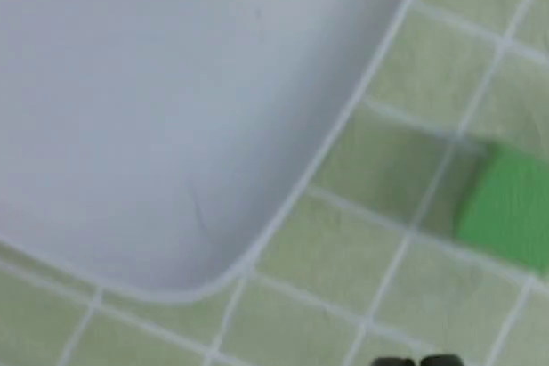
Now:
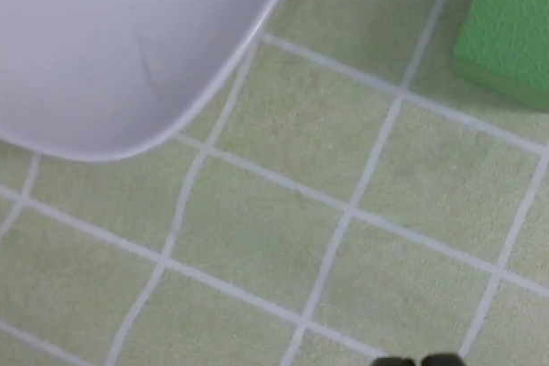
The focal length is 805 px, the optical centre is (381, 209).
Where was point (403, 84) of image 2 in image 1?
[412, 225]
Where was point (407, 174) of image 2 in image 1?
[413, 295]
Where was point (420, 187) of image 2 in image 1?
[424, 306]
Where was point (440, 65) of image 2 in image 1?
[443, 208]
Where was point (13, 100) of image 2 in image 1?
[86, 234]
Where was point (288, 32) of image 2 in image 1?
[315, 176]
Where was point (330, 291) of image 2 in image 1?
out of view
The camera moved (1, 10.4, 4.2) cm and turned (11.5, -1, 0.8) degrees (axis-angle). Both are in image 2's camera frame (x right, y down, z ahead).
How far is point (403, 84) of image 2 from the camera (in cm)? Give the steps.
Match in image 1: (412, 225)
Lens distortion: small
With the camera's turn undone = (412, 225) rotated by (-11.5, 1, -0.8) degrees = (428, 389)
Parallax in y = 389 - 84 = 305 px
Pixels from centre = 389 - 209 = 180 px
Depth = (focal length * move down - pixels from centre * move ahead) / parallax = (805 * 10.4 - 180 * 4.2) / 305 = (8372 - 756) / 305 = 7616 / 305 = 25.0 cm
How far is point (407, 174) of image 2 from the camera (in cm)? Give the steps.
Match in image 1: (413, 295)
Lens distortion: small
With the camera's turn undone = (413, 295) rotated by (-11.5, 1, -0.8) degrees = (431, 464)
Parallax in y = 464 - 174 = 290 px
Pixels from centre = 464 - 209 = 255 px
Depth = (focal length * move down - pixels from centre * move ahead) / parallax = (805 * 10.4 - 255 * 4.2) / 290 = (8372 - 1071) / 290 = 7301 / 290 = 25.2 cm
